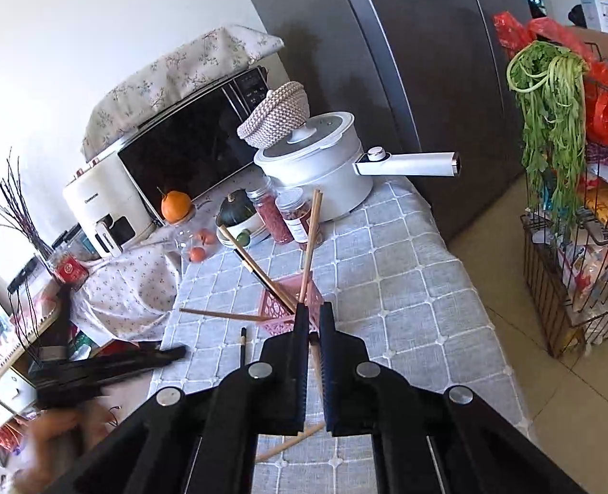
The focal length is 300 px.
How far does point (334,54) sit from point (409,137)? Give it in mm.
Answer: ~314 millimetres
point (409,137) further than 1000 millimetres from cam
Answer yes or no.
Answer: No
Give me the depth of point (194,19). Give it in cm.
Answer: That's 79.6 centimetres.
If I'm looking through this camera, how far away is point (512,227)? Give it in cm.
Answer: Approximately 78.0 centimetres.
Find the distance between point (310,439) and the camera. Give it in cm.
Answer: Somewhere near 31.6 centimetres.
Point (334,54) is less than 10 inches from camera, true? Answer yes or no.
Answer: No
